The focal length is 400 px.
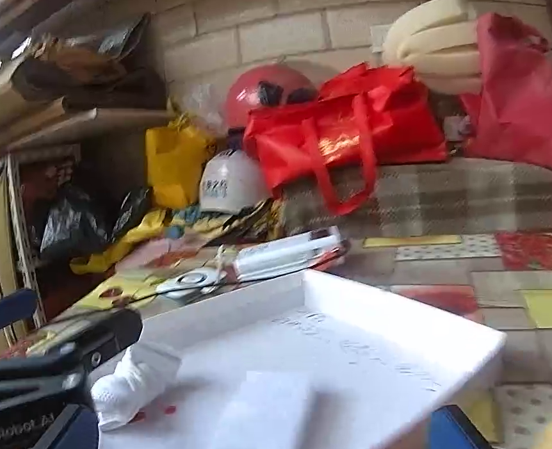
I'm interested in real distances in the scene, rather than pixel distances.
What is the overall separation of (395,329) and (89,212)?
930mm

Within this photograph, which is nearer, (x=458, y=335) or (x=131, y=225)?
(x=458, y=335)

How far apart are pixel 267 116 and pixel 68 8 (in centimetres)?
115.9

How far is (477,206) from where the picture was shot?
69.5 cm

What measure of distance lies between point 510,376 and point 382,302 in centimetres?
13.3

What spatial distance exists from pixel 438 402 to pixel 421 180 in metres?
0.608

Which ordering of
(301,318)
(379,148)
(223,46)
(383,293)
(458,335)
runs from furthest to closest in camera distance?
(223,46) > (379,148) > (301,318) > (383,293) > (458,335)

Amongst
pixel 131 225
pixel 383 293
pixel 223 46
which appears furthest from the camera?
pixel 223 46

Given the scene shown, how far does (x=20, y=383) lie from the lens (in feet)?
0.370

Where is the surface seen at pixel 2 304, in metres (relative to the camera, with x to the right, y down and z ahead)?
(-0.171, 0.043, 0.201)

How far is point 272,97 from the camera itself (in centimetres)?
90.6

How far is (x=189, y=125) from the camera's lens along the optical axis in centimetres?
104.3

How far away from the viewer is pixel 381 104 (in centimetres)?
72.3

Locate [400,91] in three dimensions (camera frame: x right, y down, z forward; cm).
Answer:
(24.4, -27.0, 73.0)

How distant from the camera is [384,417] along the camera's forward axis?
232 millimetres

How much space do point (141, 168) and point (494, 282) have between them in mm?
1115

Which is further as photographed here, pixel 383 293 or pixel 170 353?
pixel 383 293

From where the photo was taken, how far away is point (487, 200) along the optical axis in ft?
2.238

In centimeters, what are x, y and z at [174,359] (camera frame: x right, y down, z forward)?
(-8.0, 10.5, 29.1)

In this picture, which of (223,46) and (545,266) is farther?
(223,46)

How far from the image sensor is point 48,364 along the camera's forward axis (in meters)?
0.123

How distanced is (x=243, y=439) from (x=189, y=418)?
0.070 m

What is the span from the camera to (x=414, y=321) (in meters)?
0.310
